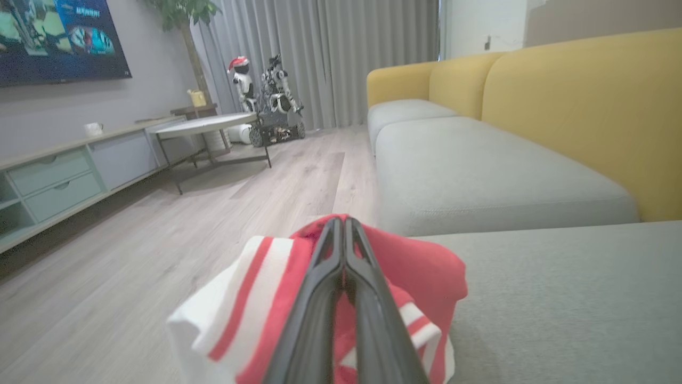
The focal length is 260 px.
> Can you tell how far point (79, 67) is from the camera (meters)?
approx. 1.723 m
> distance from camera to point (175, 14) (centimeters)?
approx. 262.3 cm
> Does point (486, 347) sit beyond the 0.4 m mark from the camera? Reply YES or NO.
NO
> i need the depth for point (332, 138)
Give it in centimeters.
approx. 306.3 cm
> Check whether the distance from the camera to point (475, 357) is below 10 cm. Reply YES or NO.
NO
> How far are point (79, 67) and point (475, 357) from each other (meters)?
approx. 2.707 m
